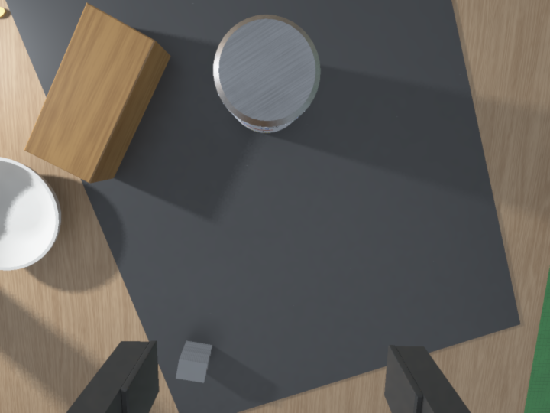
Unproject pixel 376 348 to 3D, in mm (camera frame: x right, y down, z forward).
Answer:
(114, 160, 397)

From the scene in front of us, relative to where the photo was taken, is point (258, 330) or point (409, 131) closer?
point (409, 131)

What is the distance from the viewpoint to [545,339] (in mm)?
1078

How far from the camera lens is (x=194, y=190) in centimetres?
36.0

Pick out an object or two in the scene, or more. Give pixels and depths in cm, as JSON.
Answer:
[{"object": "bowl", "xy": [25, 216], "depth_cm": 35.7}, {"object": "can", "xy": [266, 72], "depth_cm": 23.9}, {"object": "block", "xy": [97, 97], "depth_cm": 29.4}]

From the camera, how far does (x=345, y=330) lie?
1.286 feet

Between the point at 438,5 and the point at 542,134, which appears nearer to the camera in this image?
the point at 438,5

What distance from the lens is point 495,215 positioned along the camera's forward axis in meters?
0.375

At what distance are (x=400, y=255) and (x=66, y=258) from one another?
1.169ft

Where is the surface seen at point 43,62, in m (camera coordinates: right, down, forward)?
(-0.221, -0.138, 0.335)

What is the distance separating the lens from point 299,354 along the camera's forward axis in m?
0.395

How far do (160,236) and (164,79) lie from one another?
15.8 cm

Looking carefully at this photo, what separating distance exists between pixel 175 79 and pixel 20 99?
0.153 m

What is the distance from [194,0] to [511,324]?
1.573 ft

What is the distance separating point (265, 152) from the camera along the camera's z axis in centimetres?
35.6

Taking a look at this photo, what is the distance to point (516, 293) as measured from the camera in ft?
1.292

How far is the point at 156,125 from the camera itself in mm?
348
